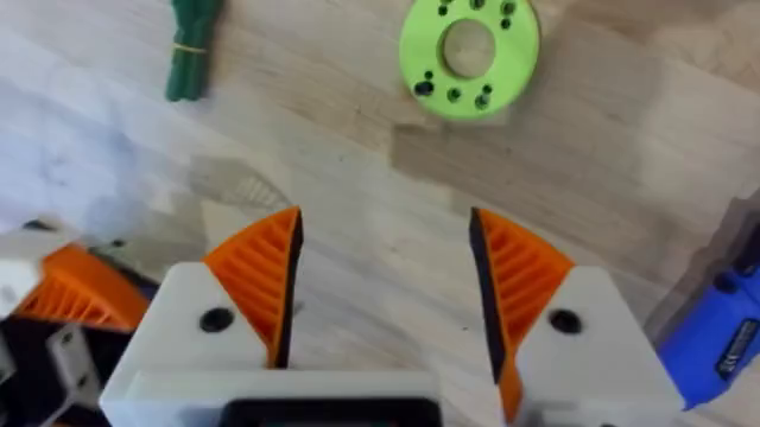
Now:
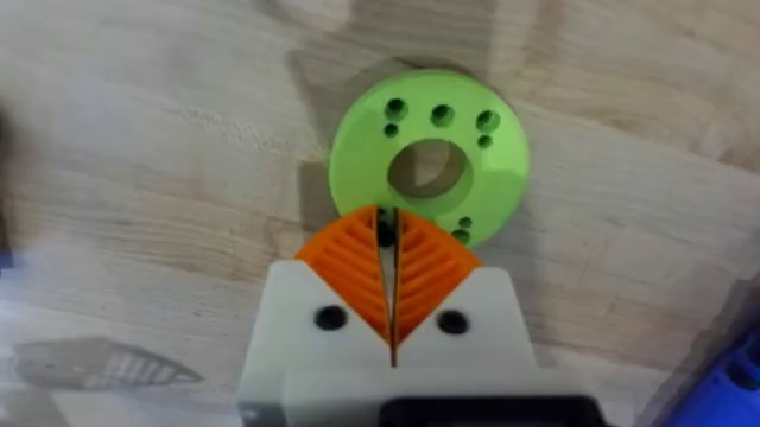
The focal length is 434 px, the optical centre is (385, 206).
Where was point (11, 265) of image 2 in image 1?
[205, 95]
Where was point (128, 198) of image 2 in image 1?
[279, 56]
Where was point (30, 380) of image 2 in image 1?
[192, 186]
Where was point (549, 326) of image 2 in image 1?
[556, 214]
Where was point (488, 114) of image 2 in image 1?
[511, 4]
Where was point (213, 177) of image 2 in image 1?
[330, 46]
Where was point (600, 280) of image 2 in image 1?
[603, 175]
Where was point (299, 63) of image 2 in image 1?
out of view
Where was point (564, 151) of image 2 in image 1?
[574, 51]
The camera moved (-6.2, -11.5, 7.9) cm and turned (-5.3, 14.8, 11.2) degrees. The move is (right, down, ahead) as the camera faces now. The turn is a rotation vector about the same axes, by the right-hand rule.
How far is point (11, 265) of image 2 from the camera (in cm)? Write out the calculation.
Same point in image 1: (205, 95)
Lens distortion: small
With the camera's turn undone = (205, 95) rotated by (5.3, -14.8, -11.2) degrees = (19, 85)
Shift in y = 85 - 265 = -180 px
Pixels from centre = 85 - 206 = -121 px
Depth = (focal length × move down - pixels from centre × move ahead) / shift = (434 × (-11.5) - (-121) × 7.9) / (-180) = (-4991 - (-955.9)) / (-180) = -4035.1 / (-180) = 22.4 cm
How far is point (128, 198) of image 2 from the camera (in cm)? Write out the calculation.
Same point in image 1: (279, 56)
Lens distortion: small
With the camera's turn undone = (279, 56) rotated by (5.3, -14.8, -11.2) degrees = (105, 28)
Shift in y = 28 - 198 = -170 px
Pixels from centre = 28 - 206 = -178 px
Depth = (focal length × move down - pixels from centre × move ahead) / shift = (434 × (-11.5) - (-178) × 7.9) / (-170) = (-4991 - (-1406.2)) / (-170) = -3584.8 / (-170) = 21.1 cm
